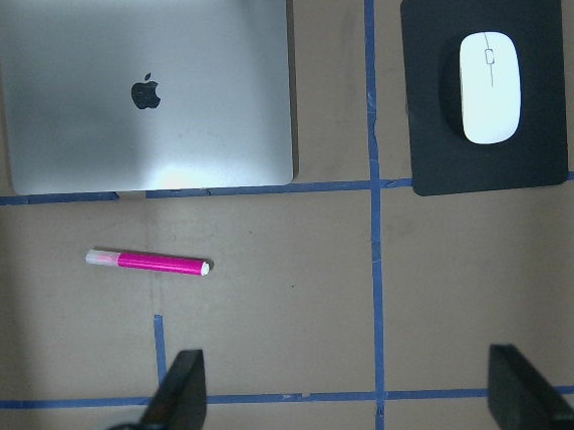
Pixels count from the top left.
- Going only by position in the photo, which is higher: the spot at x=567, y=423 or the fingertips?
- The fingertips
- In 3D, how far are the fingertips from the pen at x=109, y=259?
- About 408 mm
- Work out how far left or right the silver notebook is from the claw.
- Left 177 mm
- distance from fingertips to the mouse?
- About 388 mm
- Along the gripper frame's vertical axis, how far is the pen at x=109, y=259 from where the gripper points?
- Down 51 mm
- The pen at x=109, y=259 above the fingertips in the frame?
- Yes
